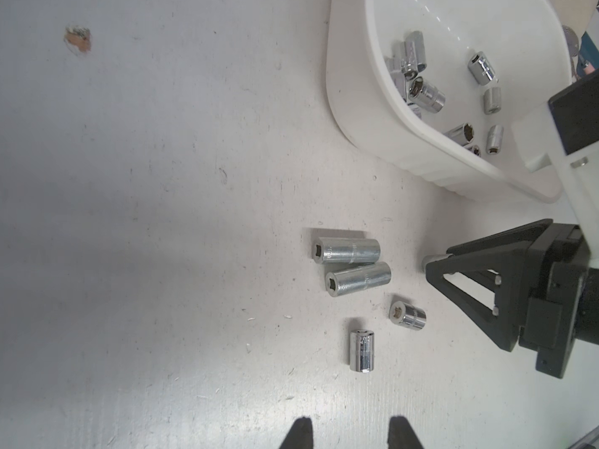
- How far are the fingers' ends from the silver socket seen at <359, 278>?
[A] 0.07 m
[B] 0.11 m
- B
